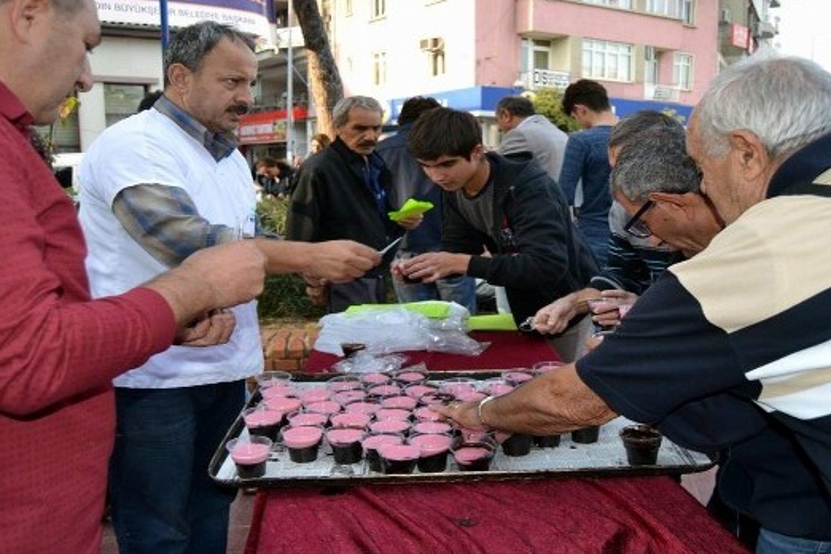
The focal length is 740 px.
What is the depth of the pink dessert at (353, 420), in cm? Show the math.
Endpoints: (330, 419), (371, 420)
Physical span: about 10.6 cm
Span in the image = sqrt((371 - 330)^2 + (420 - 419)^2) = 41 px
Distance = focal length * physical span / span in the image = 740 * 10.6 / 41 = 191.3 cm
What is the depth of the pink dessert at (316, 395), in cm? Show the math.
Endpoints: (299, 398), (331, 392)
Physical span: about 9.7 cm
Span in the image = sqrt((331 - 299)^2 + (398 - 392)^2) = 33 px
Distance = focal length * physical span / span in the image = 740 * 9.7 / 33 = 217.5 cm
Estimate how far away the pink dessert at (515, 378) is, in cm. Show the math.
Endpoints: (501, 376), (534, 372)
Physical span: about 10.4 cm
Span in the image = sqrt((534 - 501)^2 + (376 - 372)^2) = 33 px
Distance = focal length * physical span / span in the image = 740 * 10.4 / 33 = 233.2 cm
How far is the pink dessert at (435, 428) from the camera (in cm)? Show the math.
Endpoints: (412, 427), (452, 428)
Physical span: about 10.0 cm
Span in the image = sqrt((452 - 412)^2 + (428 - 427)^2) = 40 px
Distance = focal length * physical span / span in the image = 740 * 10.0 / 40 = 185.0 cm
